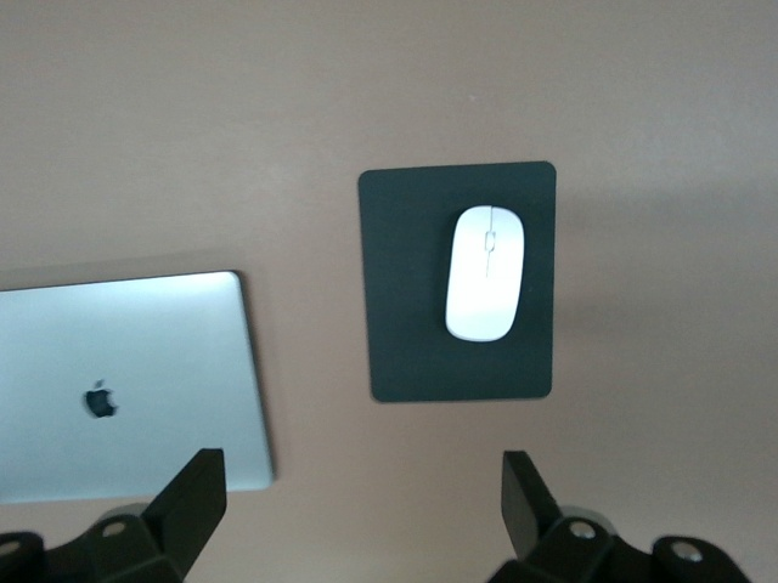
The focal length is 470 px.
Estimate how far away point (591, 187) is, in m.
0.39
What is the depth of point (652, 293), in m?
0.41
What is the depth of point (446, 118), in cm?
38.2
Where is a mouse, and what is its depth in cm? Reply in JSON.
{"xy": [488, 248], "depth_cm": 37.7}
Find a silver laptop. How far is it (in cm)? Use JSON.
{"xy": [128, 375], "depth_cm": 43.0}
